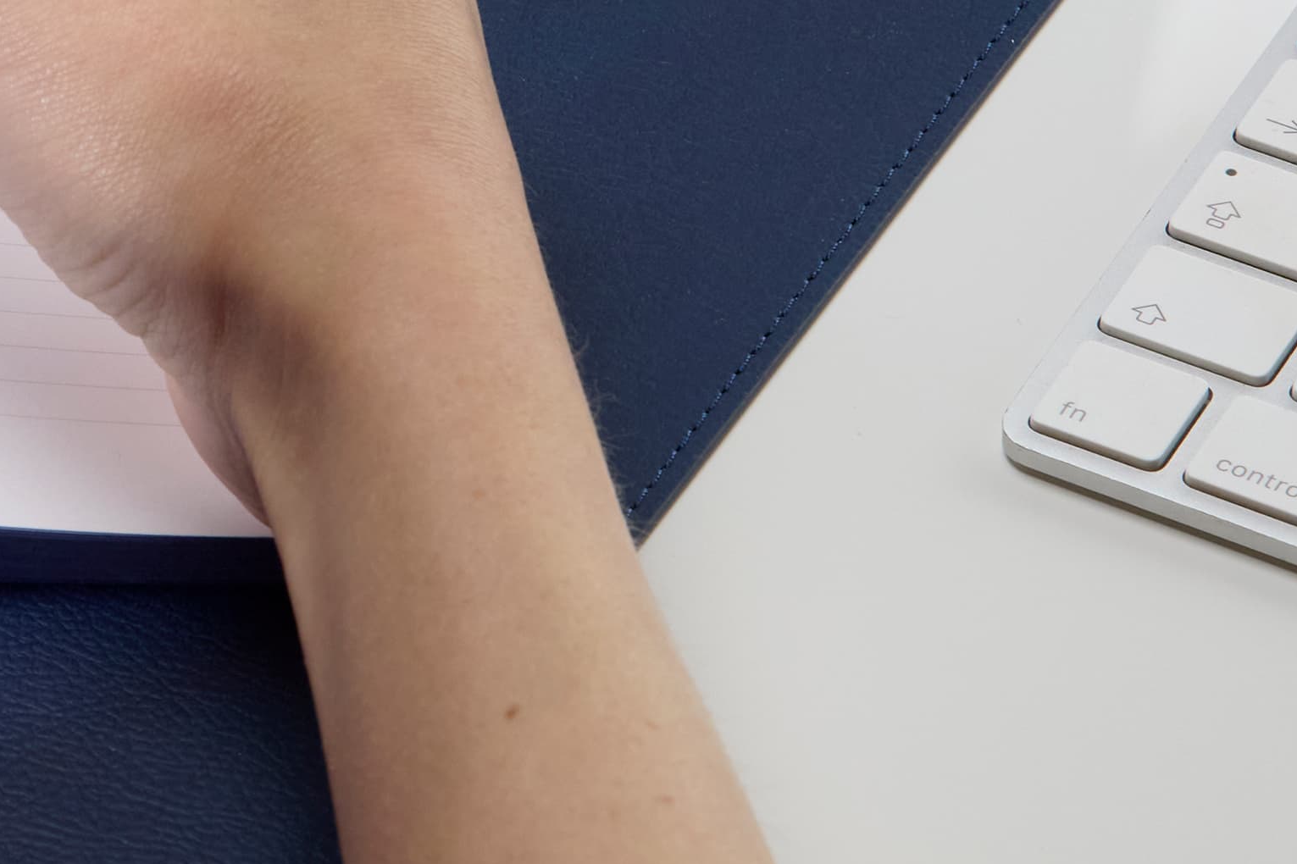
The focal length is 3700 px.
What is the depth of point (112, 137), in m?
0.435
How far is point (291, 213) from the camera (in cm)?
43.1
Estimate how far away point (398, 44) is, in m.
0.446
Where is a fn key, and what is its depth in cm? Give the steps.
Location: (1121, 405)
Endpoints: (1035, 402), (1204, 407)
Apparent span = sqrt((1204 - 1035)**2 + (407 - 402)**2) = 169 px
Real span ~ 2.1 cm
Depth = focal length * real span / apparent span = 3700 * 2.1 / 169 = 46.0 cm
